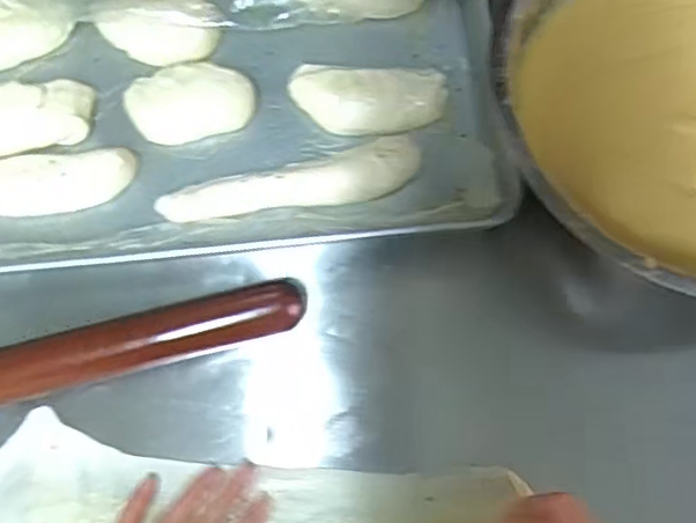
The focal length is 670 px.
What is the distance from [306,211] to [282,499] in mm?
213

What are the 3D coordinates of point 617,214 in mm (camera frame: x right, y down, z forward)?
(201, -35, 498)

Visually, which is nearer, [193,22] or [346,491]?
[346,491]

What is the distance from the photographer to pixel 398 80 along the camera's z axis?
1.738ft

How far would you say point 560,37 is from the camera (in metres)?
0.53

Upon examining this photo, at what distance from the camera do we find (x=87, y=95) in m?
0.55

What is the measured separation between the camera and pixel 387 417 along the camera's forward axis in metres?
0.88

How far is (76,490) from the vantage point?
468 mm

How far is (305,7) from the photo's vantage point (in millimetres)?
561

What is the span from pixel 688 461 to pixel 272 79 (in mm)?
472

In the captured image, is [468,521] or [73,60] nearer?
[468,521]

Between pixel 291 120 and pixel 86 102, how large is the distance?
0.17 m

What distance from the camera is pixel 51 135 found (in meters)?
0.54

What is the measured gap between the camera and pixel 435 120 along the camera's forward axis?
545 millimetres

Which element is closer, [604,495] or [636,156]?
[636,156]

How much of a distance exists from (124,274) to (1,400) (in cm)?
12.7

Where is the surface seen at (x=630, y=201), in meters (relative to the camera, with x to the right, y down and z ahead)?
(0.212, -0.045, 0.503)

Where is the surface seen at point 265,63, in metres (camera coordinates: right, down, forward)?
(-0.072, -0.172, 0.581)

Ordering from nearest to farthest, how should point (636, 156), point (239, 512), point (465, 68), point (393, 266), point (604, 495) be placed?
1. point (239, 512)
2. point (636, 156)
3. point (465, 68)
4. point (604, 495)
5. point (393, 266)

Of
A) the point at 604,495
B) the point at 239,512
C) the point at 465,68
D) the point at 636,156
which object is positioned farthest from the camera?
the point at 604,495

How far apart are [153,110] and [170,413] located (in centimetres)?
24.0

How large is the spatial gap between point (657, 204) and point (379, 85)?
230 mm

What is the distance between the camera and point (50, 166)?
0.52m
